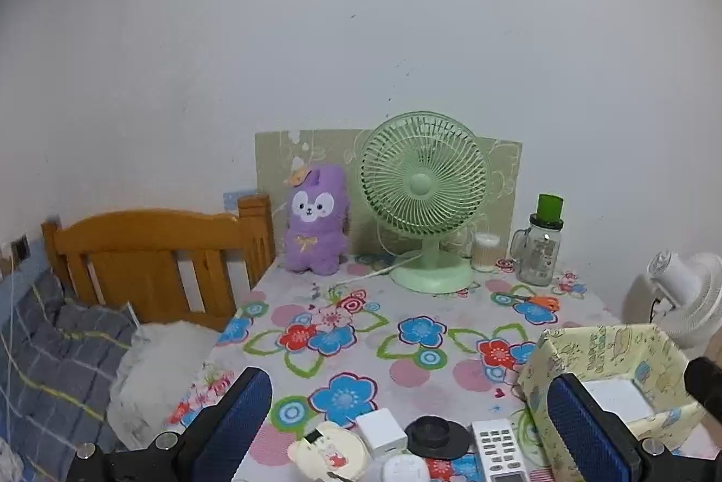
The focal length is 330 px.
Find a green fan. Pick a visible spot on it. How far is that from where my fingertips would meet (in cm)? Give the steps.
Where the fingertips would meet: at (406, 362), depth ≈ 13.1 cm
Green fan: at (423, 171), depth ≈ 48.6 cm
Ahead = object depth − fingertip depth = 48.6 − 13.1 = 35.5 cm
Right of the fingertips ≈ 2.4 cm
Down from the fingertips ≈ -19.1 cm
Straight-line distance = √(ahead² + right² + down²) = √(35.5² + 2.4² + (-19.1)²) = 40.4 cm
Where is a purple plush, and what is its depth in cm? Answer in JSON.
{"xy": [315, 240], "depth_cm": 63.7}
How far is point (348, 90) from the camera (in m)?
0.610
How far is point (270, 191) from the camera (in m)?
0.695
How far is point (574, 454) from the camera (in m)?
0.082
